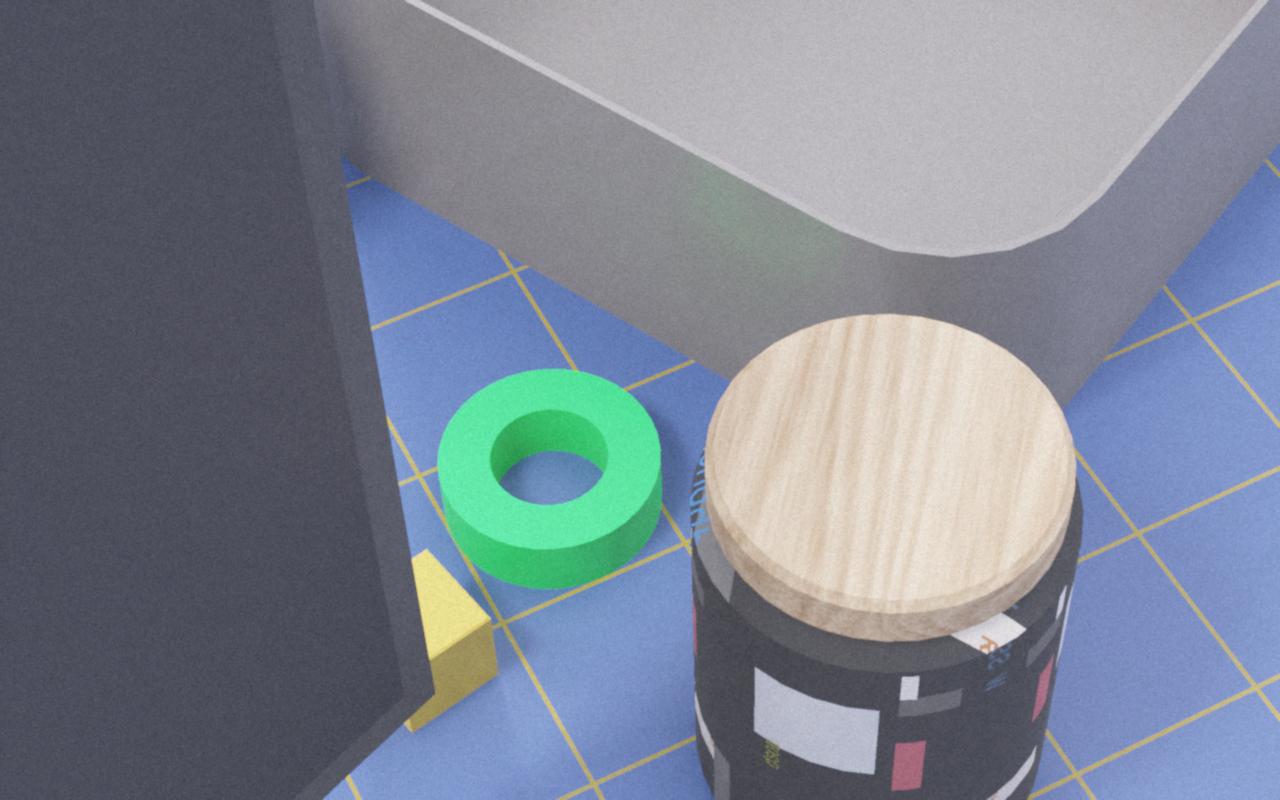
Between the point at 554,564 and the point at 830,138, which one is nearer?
the point at 554,564

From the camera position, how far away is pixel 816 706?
1.879ft

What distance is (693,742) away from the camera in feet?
2.185

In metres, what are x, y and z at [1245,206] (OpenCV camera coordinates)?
(0.179, -0.057, 0.771)

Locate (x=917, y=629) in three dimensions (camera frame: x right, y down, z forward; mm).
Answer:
(58, 48, 548)

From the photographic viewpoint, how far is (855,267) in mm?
662

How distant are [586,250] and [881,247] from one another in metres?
0.115

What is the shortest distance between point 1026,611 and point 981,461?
0.111 ft

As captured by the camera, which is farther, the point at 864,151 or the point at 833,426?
the point at 864,151

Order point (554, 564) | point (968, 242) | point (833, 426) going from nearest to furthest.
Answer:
1. point (833, 426)
2. point (554, 564)
3. point (968, 242)

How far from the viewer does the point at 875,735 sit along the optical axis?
0.576m

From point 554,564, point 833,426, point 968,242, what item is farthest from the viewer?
point 968,242

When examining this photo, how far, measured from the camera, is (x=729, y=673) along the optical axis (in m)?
0.590

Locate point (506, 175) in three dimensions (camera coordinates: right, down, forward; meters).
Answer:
(-0.038, -0.064, 0.737)

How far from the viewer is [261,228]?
443mm

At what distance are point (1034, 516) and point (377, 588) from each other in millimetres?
140

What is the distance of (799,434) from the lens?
0.569 meters

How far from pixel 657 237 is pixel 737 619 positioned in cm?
17.0

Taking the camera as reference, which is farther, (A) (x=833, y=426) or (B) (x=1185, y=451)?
(B) (x=1185, y=451)

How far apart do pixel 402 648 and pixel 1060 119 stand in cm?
31.7

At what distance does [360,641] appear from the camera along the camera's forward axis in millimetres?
551

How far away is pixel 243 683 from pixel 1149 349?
1.051 feet

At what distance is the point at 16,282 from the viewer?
401 millimetres
